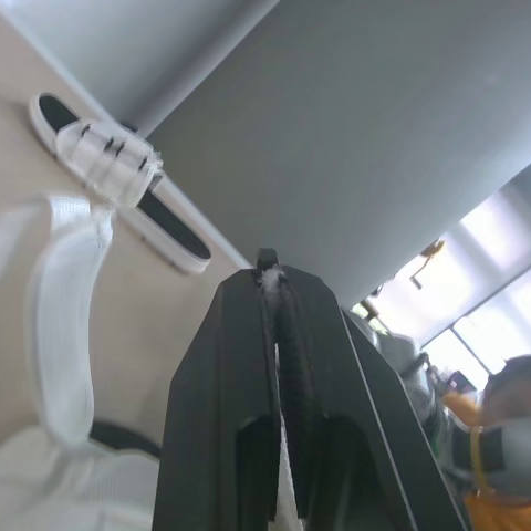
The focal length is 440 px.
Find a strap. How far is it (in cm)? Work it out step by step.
Location: (112, 160)
Edge pixels: (64, 128), (147, 186)
Size in the image = √((147 − 64)² + (186 − 128)²) = 101 px
True size ≈ 10.1 cm
Depth = focal length × true size ÷ size in the image = 440 × 10.1 ÷ 101 = 44.0 cm
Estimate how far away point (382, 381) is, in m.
0.063
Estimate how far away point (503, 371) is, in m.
0.826
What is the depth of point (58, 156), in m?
0.445
